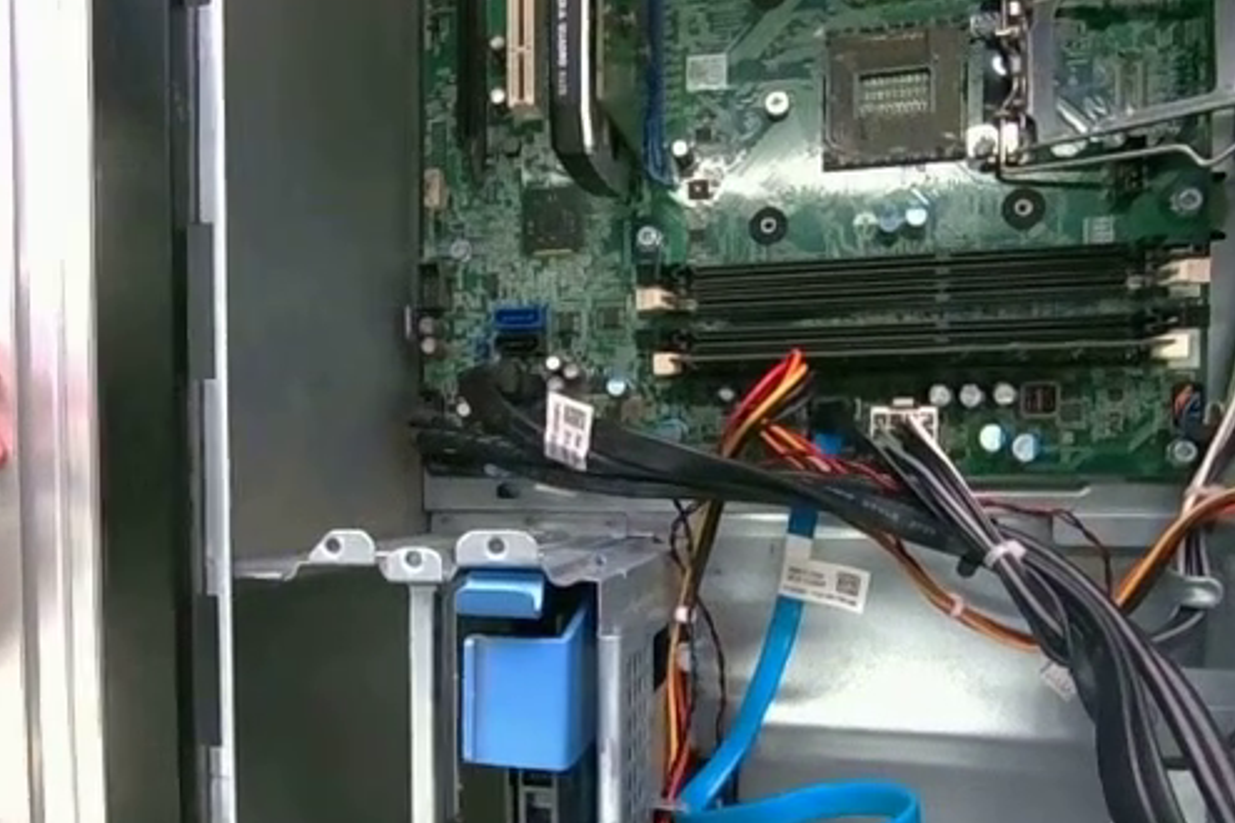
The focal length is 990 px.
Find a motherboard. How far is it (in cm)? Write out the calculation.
Location: (737, 135)
Opposite edges: (422, 193), (1218, 193)
Apparent span = 1218 − 422 = 796 px
Real span ≈ 24.4 cm
Distance = focal length × real span / apparent span = 990 × 24.4 / 796 = 30.3 cm
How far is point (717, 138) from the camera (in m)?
0.320
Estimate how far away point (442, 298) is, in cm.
34.0
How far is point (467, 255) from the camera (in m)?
0.343
